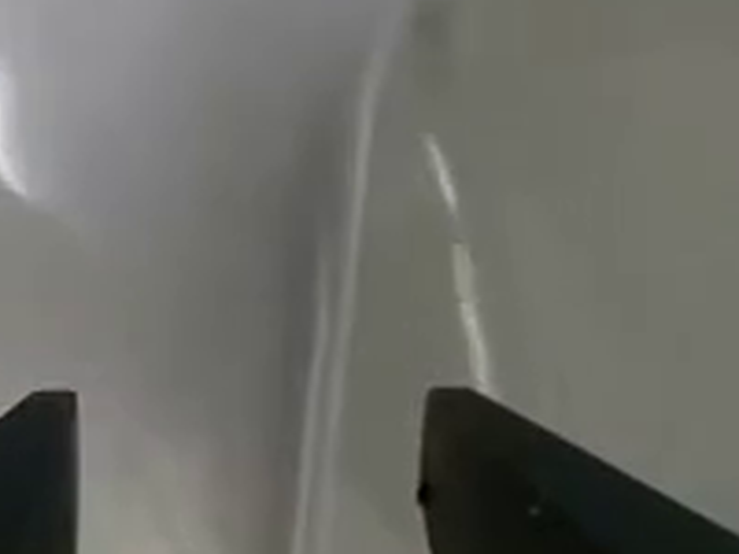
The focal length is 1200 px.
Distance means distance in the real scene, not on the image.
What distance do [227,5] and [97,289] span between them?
5.6 centimetres

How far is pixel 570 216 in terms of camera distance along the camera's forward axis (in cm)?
22.6

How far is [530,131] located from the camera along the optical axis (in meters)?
0.224

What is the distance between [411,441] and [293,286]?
3.6 cm

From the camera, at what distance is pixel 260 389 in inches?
8.66

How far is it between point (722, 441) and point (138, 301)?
0.110m

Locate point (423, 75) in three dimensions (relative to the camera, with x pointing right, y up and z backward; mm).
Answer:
(9, 36, -219)

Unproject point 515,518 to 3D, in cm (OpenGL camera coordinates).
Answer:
(1.1, -1.9, -9.6)

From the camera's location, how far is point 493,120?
222mm

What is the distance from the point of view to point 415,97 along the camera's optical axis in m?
0.220

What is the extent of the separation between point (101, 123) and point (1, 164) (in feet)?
0.063

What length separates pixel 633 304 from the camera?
0.230 metres

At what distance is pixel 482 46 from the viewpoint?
221 mm

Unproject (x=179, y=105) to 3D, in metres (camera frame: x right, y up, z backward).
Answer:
(-0.034, 0.031, -0.213)

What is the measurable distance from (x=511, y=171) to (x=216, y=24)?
59 mm

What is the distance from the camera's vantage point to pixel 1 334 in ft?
0.693

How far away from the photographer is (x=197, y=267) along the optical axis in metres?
0.216
